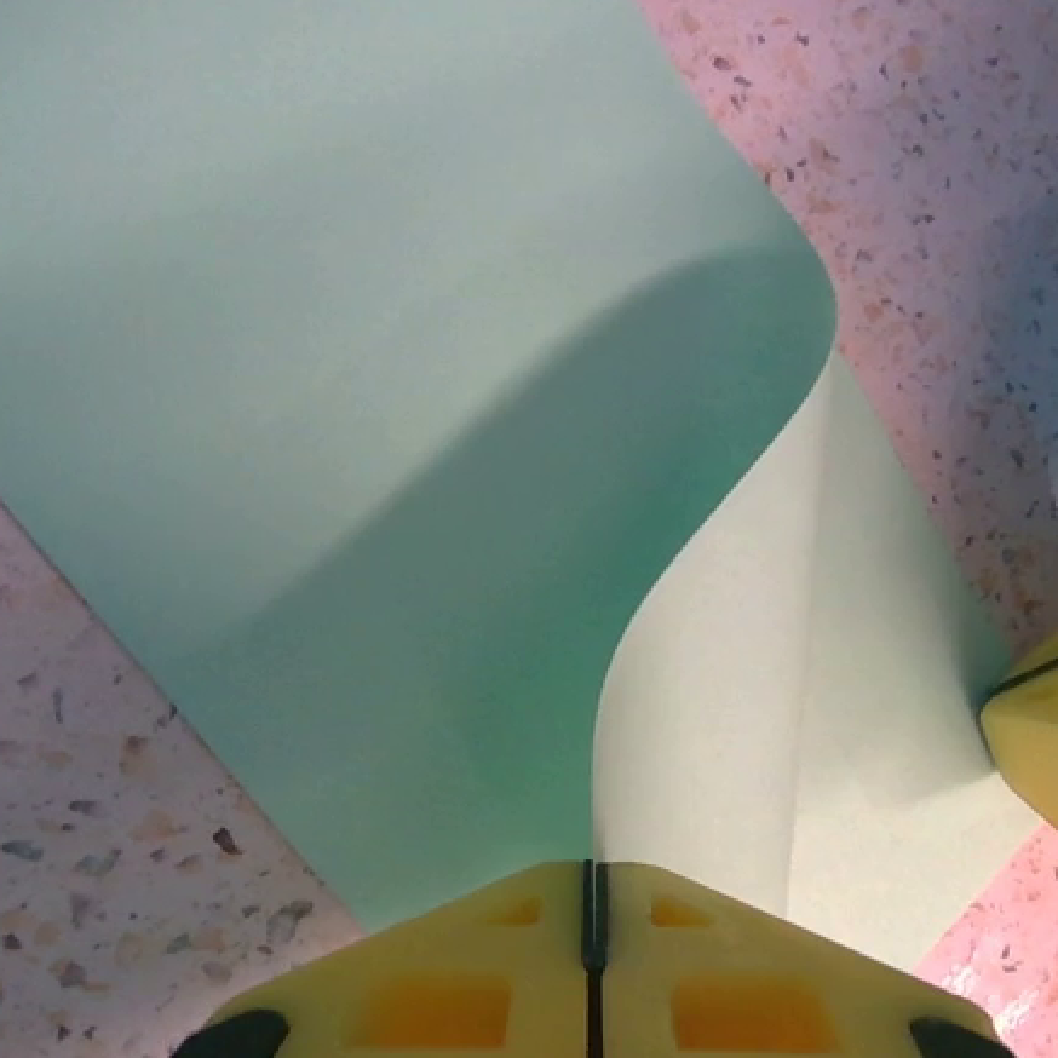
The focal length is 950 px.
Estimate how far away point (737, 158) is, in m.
0.13
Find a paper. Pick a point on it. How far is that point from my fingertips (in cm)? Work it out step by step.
Where the fingertips would meet: at (596, 913), depth: about 9.3 cm
Paper: at (359, 325), depth: about 11.1 cm
Forward = object depth - fingertip depth = 11.1 - 9.3 = 1.8 cm
Right of the fingertips: about -2.8 cm
Down from the fingertips: about -6.3 cm
Straight-line distance = sqrt(forward^2 + right^2 + down^2) = sqrt(1.8^2 + (-2.8)^2 + (-6.3)^2) = 7.1 cm
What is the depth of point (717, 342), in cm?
13.0
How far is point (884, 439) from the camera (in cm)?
14.1
